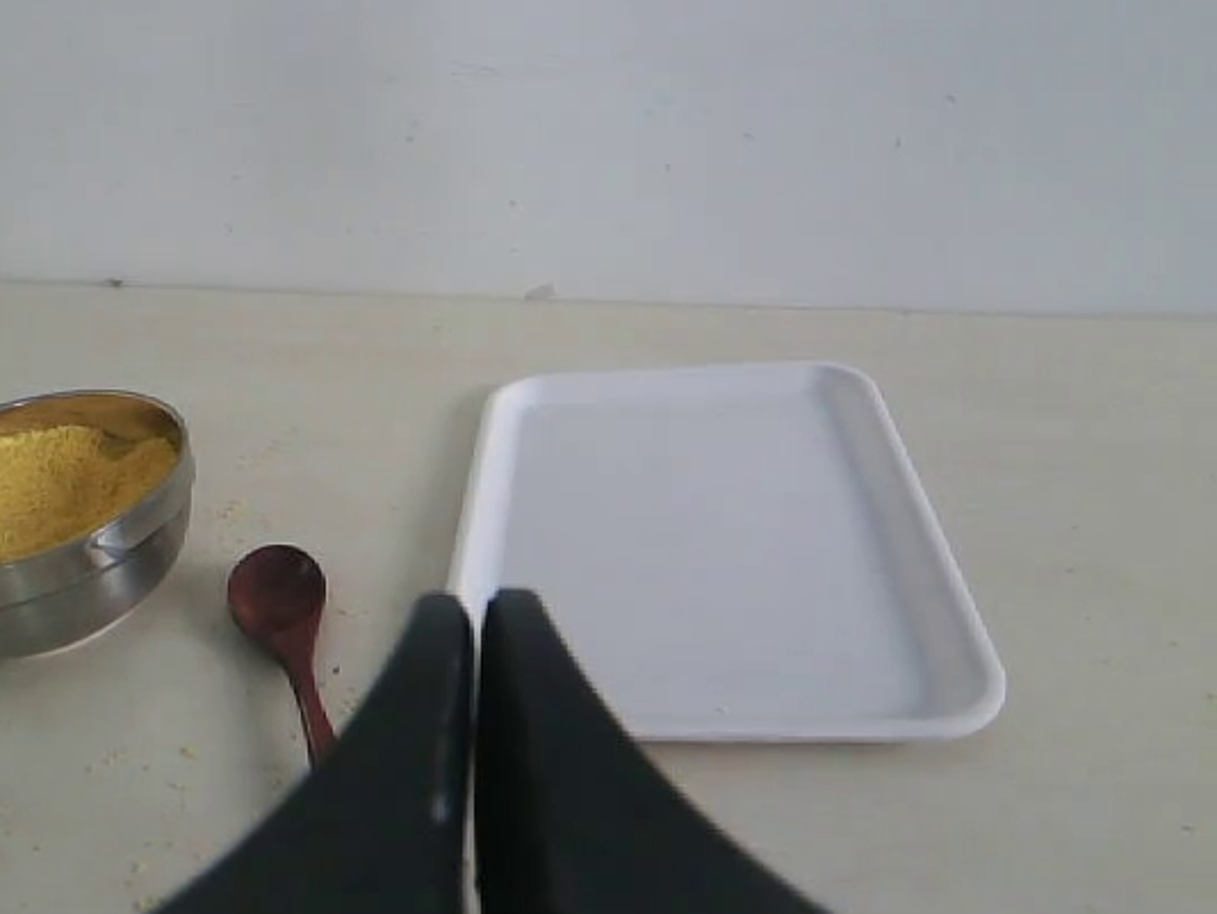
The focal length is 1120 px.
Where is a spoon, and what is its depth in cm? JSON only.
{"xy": [276, 584], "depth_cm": 46.4}
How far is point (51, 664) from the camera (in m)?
0.45
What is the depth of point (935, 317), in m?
0.65
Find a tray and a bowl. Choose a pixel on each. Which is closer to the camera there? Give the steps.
Tray: at (723, 532), depth ≈ 48.3 cm
Bowl: at (39, 602), depth ≈ 41.8 cm
Comparison: 41.8 < 48.3
Answer: bowl
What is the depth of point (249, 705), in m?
0.42
